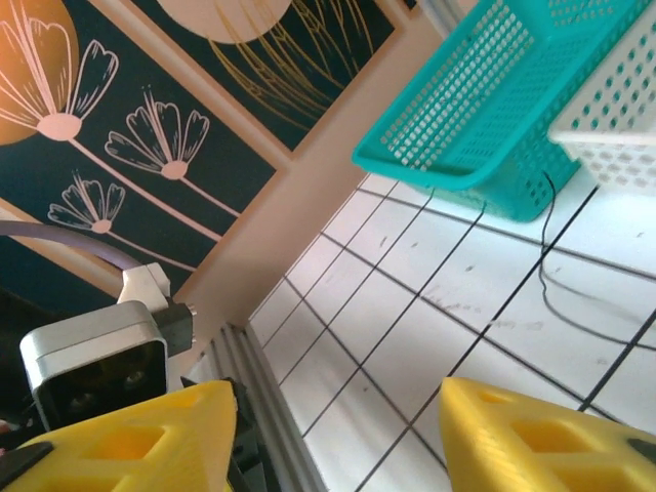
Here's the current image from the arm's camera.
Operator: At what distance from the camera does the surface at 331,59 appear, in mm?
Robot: 729 millimeters
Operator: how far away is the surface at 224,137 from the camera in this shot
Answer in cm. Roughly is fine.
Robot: 69 centimeters
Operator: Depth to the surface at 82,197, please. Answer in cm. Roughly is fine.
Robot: 63 centimeters
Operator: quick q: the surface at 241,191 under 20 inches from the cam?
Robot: no
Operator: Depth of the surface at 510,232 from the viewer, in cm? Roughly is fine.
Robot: 40 centimeters
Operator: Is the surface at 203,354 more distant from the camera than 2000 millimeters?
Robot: no
